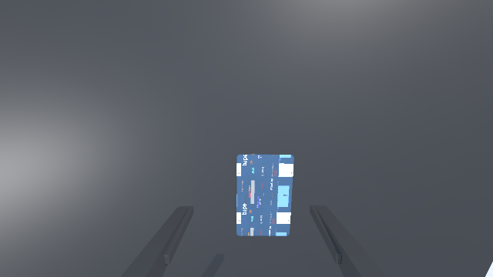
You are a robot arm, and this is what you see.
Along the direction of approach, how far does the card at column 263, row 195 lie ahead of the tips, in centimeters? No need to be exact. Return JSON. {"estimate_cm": 9}
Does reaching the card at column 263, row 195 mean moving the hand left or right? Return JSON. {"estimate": "right"}
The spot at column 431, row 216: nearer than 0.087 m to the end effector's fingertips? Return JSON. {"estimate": false}
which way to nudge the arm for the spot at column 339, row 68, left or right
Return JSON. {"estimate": "right"}
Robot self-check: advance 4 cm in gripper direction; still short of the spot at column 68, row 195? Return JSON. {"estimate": true}
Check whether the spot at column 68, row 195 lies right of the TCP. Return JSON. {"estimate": false}
